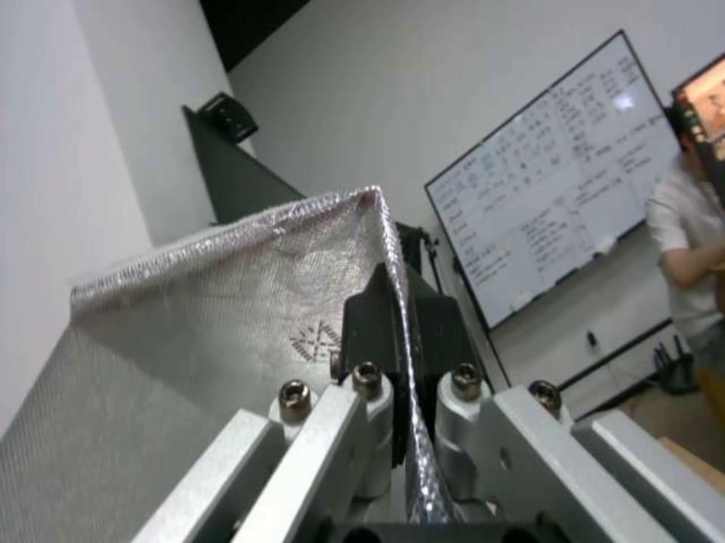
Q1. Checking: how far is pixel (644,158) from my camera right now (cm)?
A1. 231.0 centimetres.

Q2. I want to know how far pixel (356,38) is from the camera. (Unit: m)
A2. 2.804 metres.

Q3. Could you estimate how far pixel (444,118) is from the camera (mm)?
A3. 2675 millimetres.

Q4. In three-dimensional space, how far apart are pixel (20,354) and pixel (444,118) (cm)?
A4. 248.5 centimetres.

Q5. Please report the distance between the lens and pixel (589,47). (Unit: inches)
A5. 97.2 inches.

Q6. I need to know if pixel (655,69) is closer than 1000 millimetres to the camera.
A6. No.

